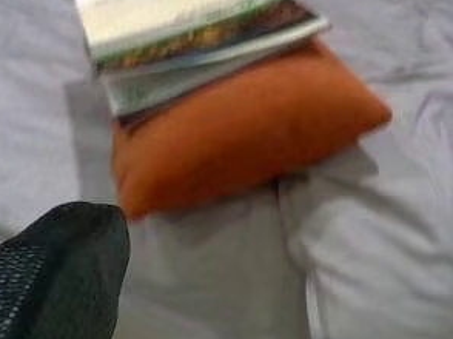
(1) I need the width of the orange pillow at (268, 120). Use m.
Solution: I'd put it at 0.093 metres.
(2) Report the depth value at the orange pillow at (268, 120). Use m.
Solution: It's about 0.505 metres away.
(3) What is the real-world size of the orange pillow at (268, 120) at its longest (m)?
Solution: Looks like 0.214 metres.
